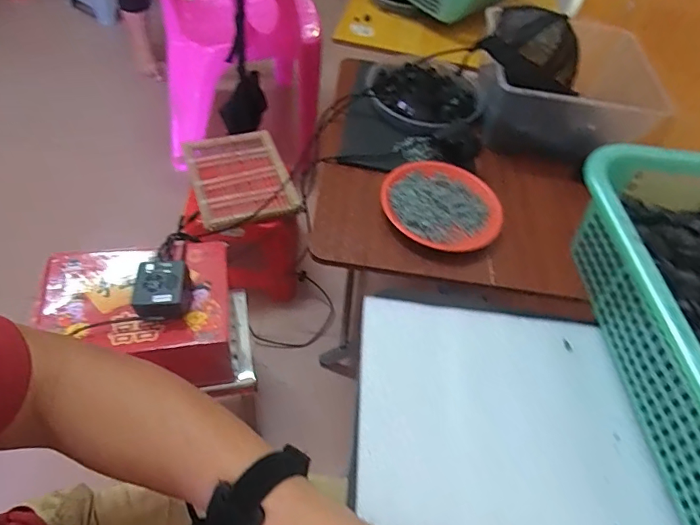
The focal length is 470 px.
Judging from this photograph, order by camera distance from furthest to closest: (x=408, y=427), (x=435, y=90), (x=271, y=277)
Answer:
(x=271, y=277) → (x=435, y=90) → (x=408, y=427)

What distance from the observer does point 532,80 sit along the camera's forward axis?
91.0cm

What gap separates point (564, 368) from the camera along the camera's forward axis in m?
0.40

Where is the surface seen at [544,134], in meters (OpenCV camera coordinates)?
(0.351, -0.234, 0.879)

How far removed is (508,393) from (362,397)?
116mm

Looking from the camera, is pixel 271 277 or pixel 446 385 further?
pixel 271 277

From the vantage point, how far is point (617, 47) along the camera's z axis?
40.50 inches

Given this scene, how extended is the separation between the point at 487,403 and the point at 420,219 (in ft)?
1.43

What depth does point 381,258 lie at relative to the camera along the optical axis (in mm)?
715

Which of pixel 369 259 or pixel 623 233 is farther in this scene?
pixel 369 259

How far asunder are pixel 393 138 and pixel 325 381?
1.857 ft

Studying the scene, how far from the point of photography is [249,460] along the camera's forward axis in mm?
285

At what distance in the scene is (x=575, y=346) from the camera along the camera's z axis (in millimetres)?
410

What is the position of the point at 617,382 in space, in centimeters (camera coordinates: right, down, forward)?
(21.4, 9.6, 39.1)

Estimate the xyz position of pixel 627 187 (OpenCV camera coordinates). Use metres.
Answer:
(0.262, -0.072, 0.464)

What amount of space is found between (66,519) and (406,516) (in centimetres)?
31.0

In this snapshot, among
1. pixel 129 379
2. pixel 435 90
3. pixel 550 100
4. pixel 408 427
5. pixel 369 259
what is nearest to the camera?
pixel 129 379

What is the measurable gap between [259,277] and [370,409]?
82.8 centimetres

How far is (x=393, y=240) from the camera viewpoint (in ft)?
2.40

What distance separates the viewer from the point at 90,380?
0.30 metres

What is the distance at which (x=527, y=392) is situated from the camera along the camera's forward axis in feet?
1.24

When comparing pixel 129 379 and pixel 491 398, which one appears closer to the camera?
pixel 129 379

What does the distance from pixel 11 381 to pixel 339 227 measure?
0.51m
